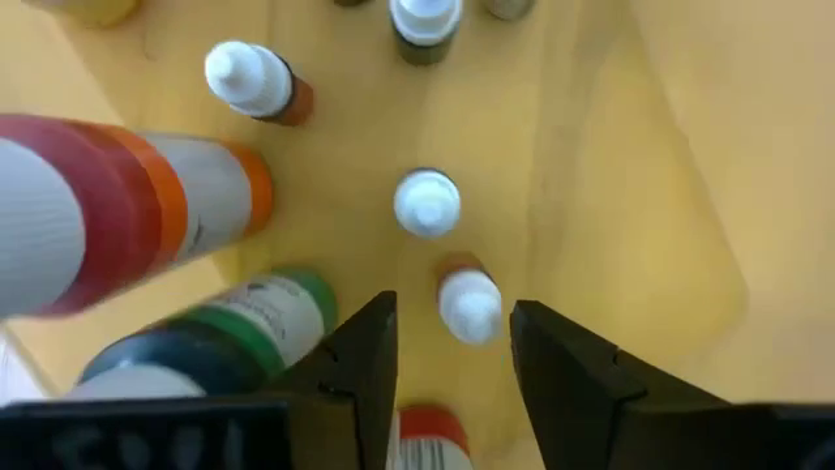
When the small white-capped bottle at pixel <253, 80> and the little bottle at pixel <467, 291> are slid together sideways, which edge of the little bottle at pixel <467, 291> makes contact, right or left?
left
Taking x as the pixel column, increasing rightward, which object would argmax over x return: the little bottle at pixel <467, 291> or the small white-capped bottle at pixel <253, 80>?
the little bottle
